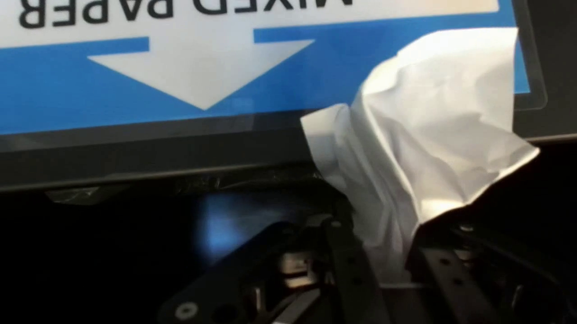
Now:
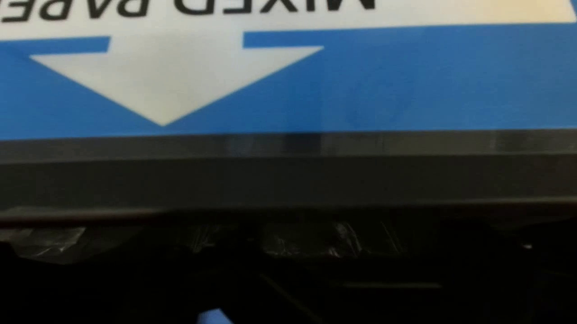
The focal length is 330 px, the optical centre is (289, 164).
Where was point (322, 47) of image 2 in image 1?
[314, 40]
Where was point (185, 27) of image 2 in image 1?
[206, 26]
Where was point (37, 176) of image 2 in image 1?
[121, 152]
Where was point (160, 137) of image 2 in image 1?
[204, 119]
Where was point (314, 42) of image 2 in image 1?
[308, 36]
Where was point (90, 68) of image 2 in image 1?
[138, 65]
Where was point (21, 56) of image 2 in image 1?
[80, 56]
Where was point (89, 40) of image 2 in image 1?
[131, 41]
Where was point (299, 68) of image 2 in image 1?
[298, 58]
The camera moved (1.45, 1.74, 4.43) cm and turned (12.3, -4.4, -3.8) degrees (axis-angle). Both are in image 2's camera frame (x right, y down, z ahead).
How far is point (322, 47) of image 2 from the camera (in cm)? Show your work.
Match in image 1: (314, 40)
Lens distortion: small
Without the rotation = (314, 40) rotated by (-12.3, 4.4, 3.8) degrees = (343, 118)
Shift in y = 118 − 47 = 71 px
Pixels from centre = 118 − 164 = -46 px
Depth = (focal length × move down − pixels from centre × move ahead) / shift = (330 × 1.74 − (-46) × 4.43) / 71 = (574.2 − (-203.78)) / 71 = 777.98 / 71 = 11.0 cm
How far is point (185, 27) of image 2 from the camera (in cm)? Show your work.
Match in image 1: (206, 26)
Lens distortion: small
Without the rotation = (206, 26) rotated by (-12.3, 4.4, 3.8) degrees = (243, 101)
Shift in y = 101 − 27 = 74 px
Pixels from centre = 101 − 164 = -63 px
Depth = (focal length × move down − pixels from centre × move ahead) / shift = (330 × 1.74 − (-63) × 4.43) / 74 = (574.2 − (-279.09)) / 74 = 853.29 / 74 = 11.5 cm
